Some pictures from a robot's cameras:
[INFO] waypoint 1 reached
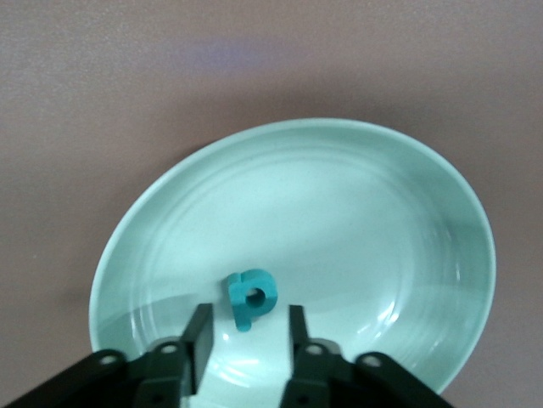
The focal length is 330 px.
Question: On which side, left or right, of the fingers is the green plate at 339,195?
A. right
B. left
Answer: A.

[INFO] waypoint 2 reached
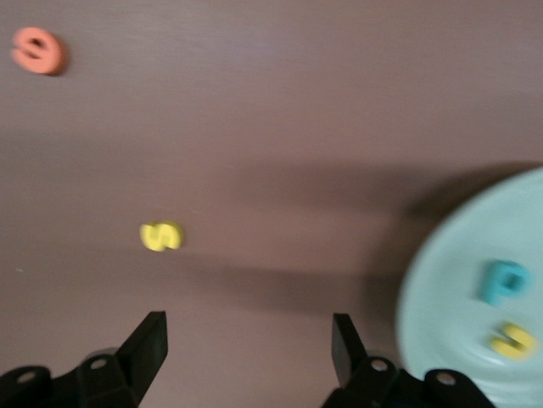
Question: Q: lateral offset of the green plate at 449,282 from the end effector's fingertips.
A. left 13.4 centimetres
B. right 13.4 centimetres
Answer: B.

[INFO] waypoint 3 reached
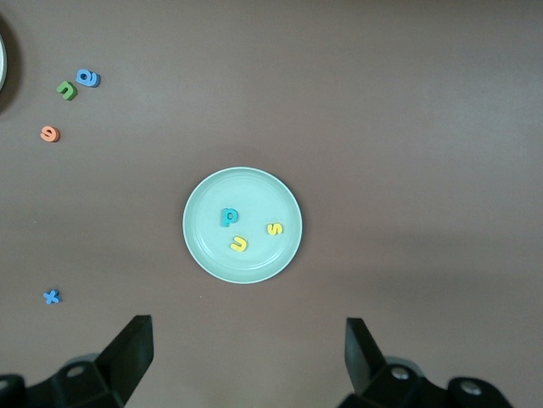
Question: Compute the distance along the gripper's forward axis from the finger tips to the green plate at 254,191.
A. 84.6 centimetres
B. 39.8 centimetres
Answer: B.

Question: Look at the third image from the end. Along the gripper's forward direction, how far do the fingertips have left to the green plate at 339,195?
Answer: 0.5 centimetres

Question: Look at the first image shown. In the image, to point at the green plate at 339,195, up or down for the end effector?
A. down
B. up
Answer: B.

